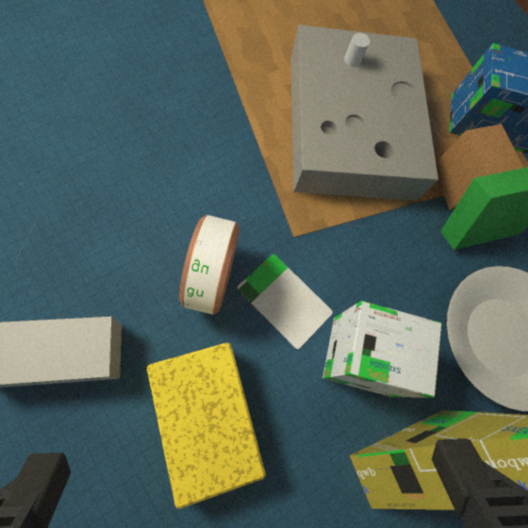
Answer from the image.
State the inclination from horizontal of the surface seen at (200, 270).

about 26°

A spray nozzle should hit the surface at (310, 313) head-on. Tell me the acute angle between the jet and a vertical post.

about 0°

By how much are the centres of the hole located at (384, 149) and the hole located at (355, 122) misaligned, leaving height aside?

about 42 millimeters

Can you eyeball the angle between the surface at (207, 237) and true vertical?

about 77°

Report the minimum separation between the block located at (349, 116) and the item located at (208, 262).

about 89 millimeters

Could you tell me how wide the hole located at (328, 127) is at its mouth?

about 17 millimeters

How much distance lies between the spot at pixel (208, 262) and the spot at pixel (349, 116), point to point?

about 234 millimeters

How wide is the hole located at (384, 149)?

about 21 millimeters

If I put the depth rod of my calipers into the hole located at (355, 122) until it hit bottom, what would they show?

about 4 millimeters

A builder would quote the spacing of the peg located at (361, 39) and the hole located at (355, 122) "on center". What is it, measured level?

about 84 millimeters

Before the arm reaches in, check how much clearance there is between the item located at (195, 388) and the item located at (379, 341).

about 79 millimeters

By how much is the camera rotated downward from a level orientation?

about 70°

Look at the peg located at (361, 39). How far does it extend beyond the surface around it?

about 27 millimeters

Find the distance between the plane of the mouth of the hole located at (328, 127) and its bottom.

about 9 millimeters

